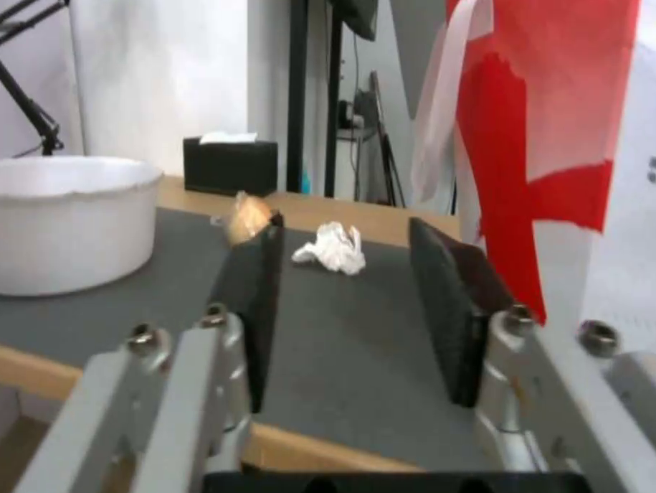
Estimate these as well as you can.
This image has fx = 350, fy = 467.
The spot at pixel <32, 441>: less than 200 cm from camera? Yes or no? Yes.
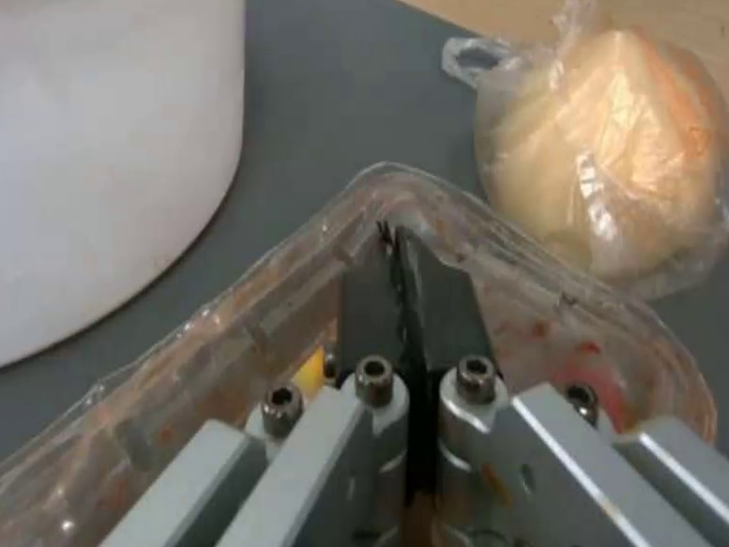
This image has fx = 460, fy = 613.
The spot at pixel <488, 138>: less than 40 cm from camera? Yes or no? Yes.
